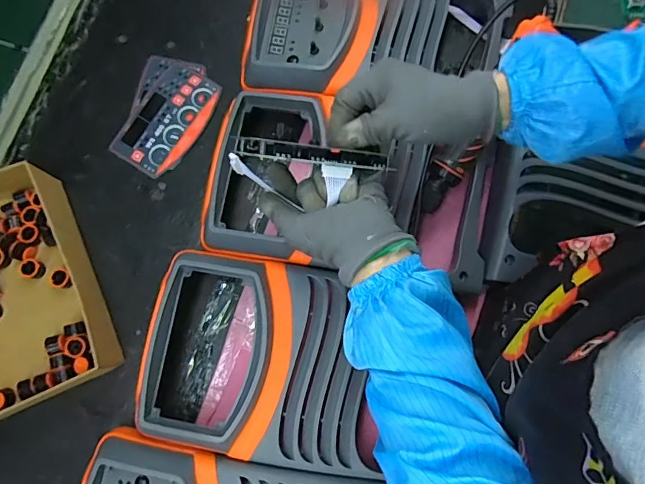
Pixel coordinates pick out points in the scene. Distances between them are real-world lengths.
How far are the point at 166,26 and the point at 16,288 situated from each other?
389 millimetres

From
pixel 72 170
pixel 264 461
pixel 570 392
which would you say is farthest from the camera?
pixel 72 170

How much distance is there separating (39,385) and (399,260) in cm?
42.4

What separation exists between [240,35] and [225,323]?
0.38m

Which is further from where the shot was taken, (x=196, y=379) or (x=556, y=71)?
(x=196, y=379)

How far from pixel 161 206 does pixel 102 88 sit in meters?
0.18

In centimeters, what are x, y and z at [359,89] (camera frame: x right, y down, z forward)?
(3.1, -12.8, 37.5)

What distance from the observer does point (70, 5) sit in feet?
2.00

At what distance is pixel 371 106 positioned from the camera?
1.250ft

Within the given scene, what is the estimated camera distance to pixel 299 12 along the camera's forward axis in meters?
0.54

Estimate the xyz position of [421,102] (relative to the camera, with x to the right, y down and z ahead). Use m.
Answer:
(0.080, -0.112, 0.362)

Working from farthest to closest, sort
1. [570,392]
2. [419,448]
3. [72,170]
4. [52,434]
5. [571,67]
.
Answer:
[72,170] > [52,434] > [571,67] > [419,448] > [570,392]

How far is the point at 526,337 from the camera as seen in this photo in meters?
0.30

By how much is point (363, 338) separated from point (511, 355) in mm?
102

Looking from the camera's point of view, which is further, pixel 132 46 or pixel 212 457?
pixel 132 46

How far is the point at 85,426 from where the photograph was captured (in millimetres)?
519

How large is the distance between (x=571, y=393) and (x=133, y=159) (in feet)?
1.79

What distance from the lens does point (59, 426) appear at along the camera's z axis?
0.52 m

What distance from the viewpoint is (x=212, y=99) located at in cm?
59.2

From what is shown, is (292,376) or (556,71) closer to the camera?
(556,71)

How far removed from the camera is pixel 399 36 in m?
0.55

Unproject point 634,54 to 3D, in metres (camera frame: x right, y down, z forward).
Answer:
(0.231, -0.139, 0.333)

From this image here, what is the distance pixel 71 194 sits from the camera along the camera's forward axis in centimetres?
56.2
